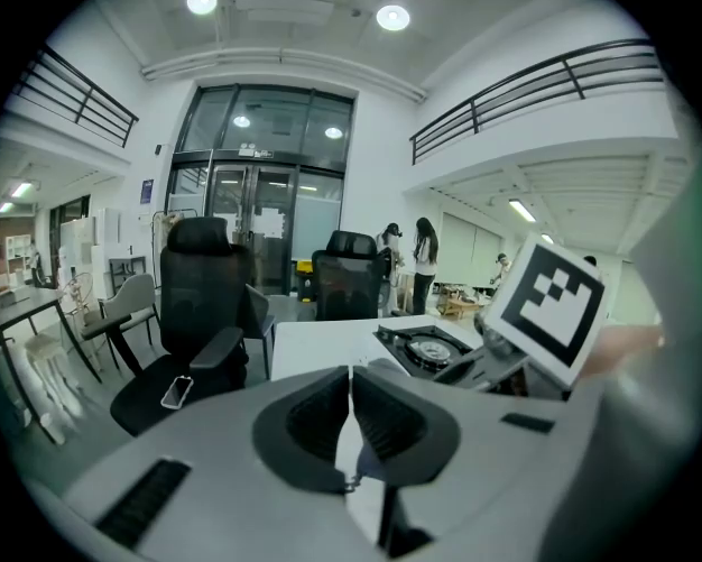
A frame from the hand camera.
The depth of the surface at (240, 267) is 0.689 metres.
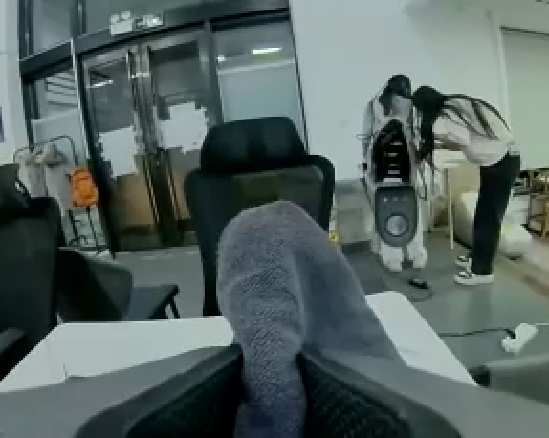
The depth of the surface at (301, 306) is 0.107 metres.
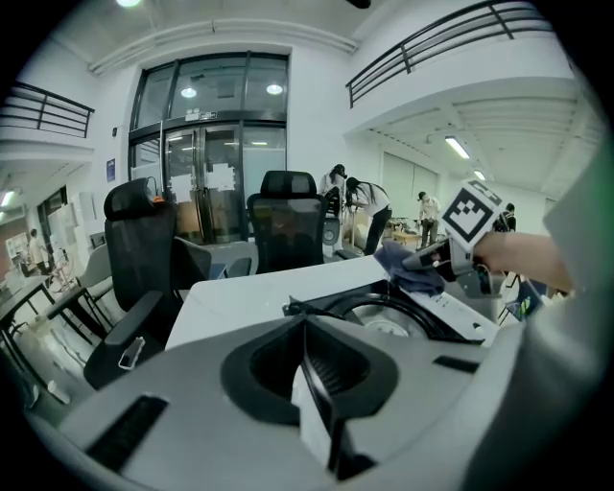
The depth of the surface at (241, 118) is 2.126 metres.
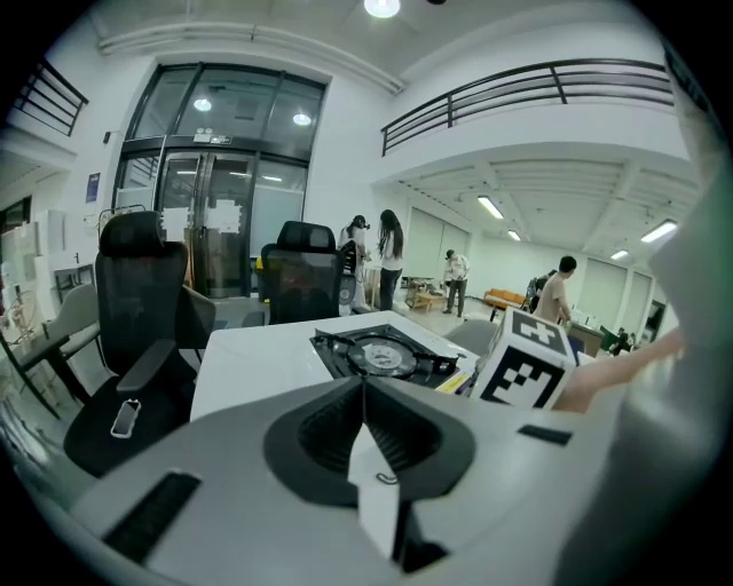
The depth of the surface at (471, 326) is 0.793 metres.
